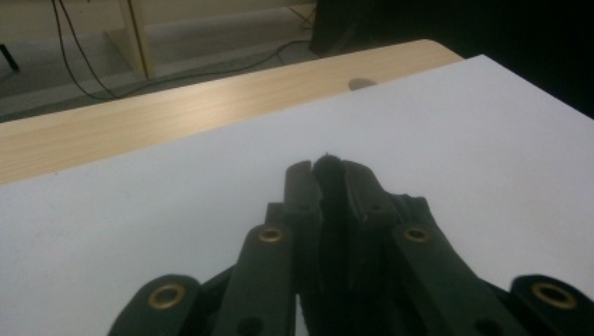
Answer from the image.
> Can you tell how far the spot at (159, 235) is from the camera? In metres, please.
around 0.211 meters
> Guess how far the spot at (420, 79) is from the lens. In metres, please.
around 0.420 meters
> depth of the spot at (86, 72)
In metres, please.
around 1.336 meters
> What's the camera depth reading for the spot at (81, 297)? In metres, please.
around 0.178 meters
